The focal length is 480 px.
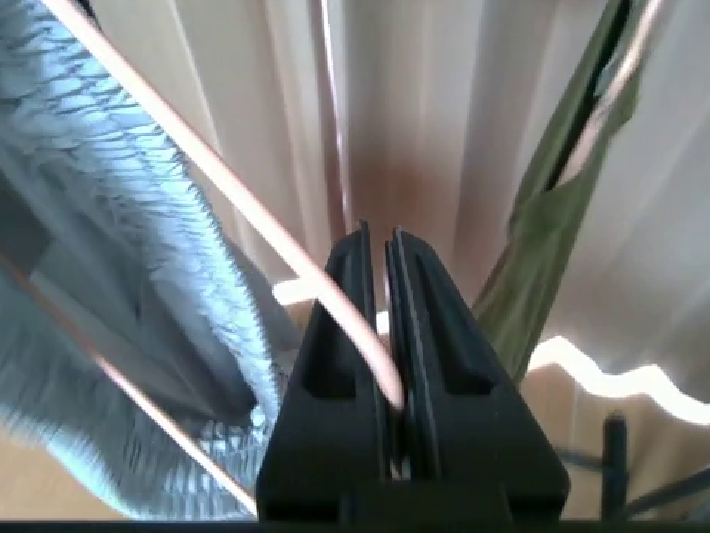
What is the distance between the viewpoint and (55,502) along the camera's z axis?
1.02 meters

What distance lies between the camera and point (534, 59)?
558 millimetres

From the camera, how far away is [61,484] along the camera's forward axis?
3.425 feet

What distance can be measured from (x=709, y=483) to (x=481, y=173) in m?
0.53

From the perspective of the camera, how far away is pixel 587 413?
3.339ft

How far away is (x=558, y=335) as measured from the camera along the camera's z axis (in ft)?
3.40

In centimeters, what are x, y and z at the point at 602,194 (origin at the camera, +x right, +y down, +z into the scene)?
(33.6, -9.8, 66.1)

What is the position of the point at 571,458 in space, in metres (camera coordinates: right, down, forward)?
(0.438, 0.387, 0.982)

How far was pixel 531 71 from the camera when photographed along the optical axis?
0.57 meters

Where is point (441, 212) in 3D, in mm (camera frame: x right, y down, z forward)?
(145, -91, 818)

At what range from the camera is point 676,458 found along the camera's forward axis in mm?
968

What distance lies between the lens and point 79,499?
1.03 meters

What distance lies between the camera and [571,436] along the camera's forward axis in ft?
3.29

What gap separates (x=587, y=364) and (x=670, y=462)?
0.23 m
